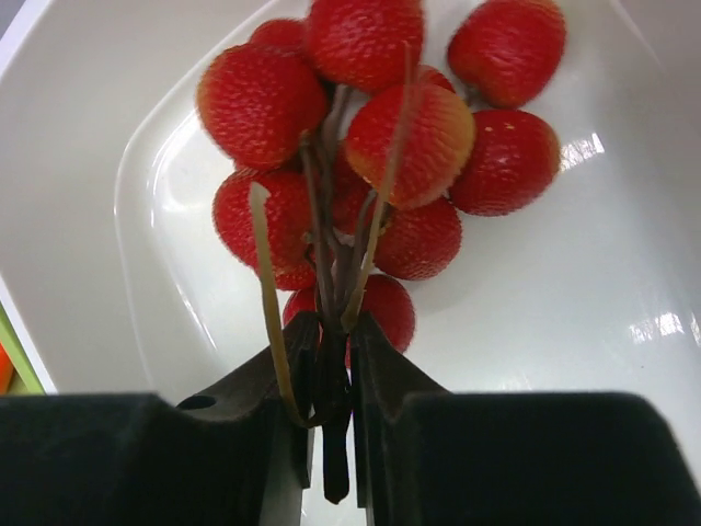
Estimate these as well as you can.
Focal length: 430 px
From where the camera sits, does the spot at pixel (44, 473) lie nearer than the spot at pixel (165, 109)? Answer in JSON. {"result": true}
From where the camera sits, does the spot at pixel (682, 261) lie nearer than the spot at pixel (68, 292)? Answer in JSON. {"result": true}
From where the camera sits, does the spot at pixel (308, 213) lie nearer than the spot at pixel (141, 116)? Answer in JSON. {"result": true}
